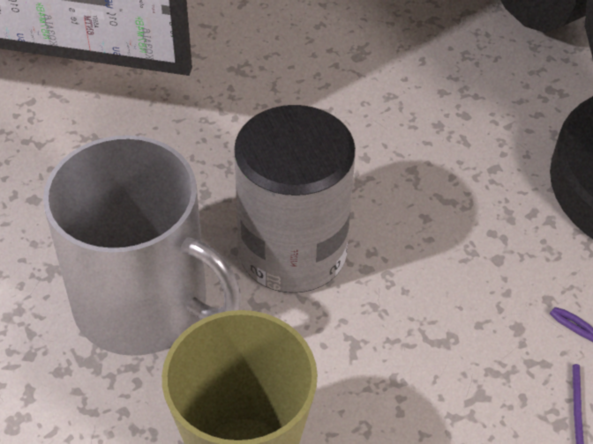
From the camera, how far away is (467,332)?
0.705 m

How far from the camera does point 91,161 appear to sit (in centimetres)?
66.3

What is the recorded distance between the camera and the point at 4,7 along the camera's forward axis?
2.298ft

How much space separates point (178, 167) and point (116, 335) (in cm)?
11.3

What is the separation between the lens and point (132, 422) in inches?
26.00

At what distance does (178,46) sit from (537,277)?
0.935 ft

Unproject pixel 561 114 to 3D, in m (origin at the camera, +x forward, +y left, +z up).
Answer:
(0.829, -0.202, 0.082)

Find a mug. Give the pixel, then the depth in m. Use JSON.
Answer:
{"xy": [124, 213], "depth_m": 0.712}

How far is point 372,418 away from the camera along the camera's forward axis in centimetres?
66.5

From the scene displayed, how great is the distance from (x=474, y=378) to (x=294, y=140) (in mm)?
188

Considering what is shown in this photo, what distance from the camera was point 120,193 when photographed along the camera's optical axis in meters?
0.695

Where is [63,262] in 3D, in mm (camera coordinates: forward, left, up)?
(637, 137, -24)

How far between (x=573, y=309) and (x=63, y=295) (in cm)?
33.7

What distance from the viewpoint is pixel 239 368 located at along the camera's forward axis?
0.623 metres

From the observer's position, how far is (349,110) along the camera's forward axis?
828 millimetres

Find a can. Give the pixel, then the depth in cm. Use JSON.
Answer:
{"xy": [294, 196], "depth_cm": 63.9}
